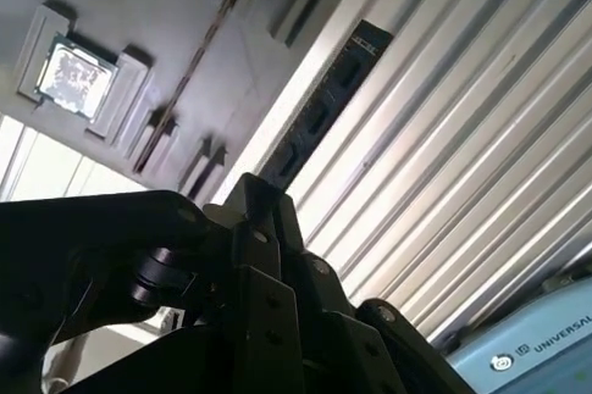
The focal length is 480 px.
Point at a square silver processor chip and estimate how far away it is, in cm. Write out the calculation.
Pixel: (77, 77)
Opposite edges: (44, 64), (105, 94)
Size in the image = √((105 − 44)² + (94 − 64)²) = 68 px
Real size ≈ 3.6 cm
Distance = focal length × real size ÷ size in the image = 480 × 3.6 ÷ 68 = 25.4 cm
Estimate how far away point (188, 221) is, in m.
0.112
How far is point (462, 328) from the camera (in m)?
0.384
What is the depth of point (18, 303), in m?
0.071
